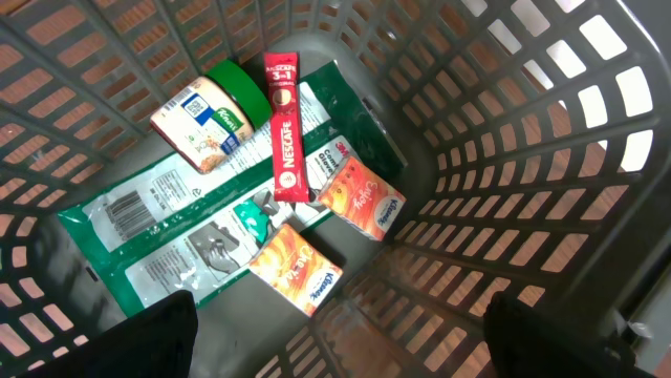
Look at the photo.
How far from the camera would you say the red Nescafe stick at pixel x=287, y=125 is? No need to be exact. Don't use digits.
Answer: Thirty-four centimetres.
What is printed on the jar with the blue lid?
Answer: The jar's lid is green, not blue, and its label has a Knorr logo.
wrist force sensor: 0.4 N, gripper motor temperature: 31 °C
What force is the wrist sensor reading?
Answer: 0.4 N
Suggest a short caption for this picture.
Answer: Small groceries in a plastic basket
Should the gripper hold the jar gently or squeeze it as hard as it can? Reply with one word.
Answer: Gently
